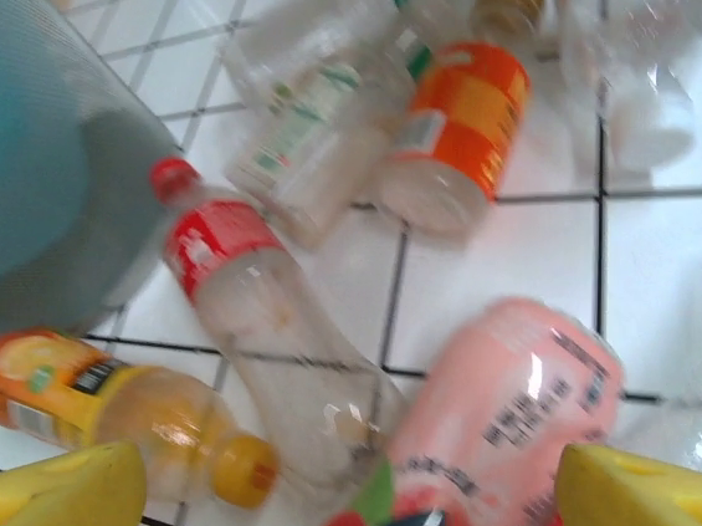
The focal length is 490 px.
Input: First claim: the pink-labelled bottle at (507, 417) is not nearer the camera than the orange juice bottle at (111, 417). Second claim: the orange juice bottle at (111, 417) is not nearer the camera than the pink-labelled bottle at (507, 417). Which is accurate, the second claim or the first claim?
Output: the second claim
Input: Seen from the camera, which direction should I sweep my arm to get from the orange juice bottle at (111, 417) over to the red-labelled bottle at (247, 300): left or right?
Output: right
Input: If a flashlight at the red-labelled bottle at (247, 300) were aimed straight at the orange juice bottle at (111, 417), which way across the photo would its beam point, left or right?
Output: left
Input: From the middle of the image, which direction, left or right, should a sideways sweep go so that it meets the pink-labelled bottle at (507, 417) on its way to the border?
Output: right
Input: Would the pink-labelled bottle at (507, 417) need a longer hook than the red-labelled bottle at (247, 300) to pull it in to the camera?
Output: no
